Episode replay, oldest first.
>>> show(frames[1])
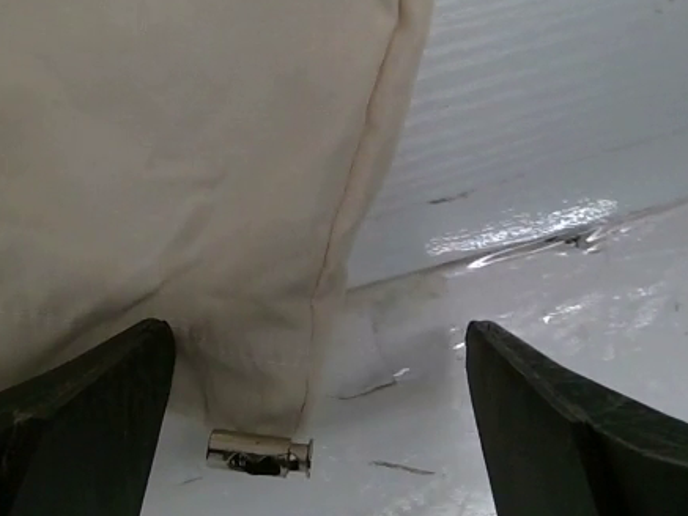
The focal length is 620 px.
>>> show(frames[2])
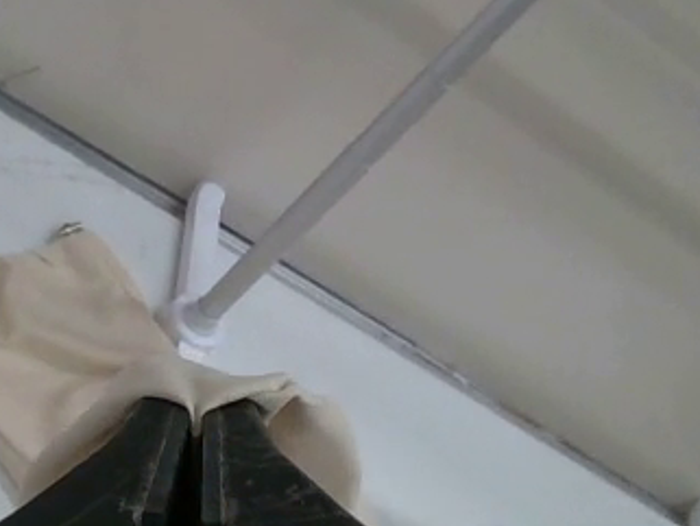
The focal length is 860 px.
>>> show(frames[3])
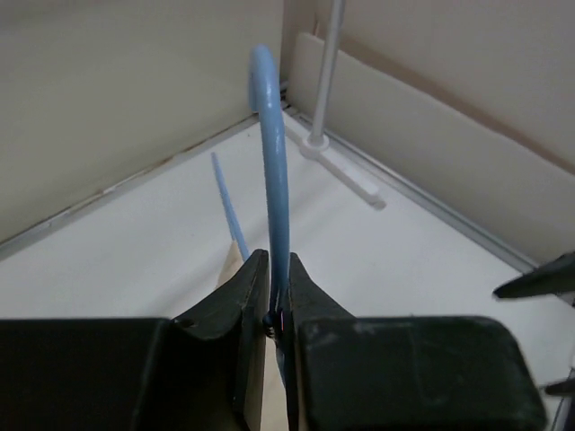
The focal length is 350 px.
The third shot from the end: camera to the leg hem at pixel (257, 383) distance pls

158 mm

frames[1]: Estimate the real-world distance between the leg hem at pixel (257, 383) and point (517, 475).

73 mm

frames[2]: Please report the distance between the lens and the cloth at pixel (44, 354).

643 mm

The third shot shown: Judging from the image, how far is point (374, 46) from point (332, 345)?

796 mm

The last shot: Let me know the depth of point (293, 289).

99 mm

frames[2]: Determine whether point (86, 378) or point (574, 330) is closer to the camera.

point (86, 378)

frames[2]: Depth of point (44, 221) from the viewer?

739 mm

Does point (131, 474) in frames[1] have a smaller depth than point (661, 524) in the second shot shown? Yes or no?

yes

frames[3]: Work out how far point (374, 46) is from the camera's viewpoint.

717 mm

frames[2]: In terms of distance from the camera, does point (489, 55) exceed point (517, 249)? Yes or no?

no

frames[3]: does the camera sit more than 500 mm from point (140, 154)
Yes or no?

yes

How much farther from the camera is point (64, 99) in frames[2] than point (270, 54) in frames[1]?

678 mm

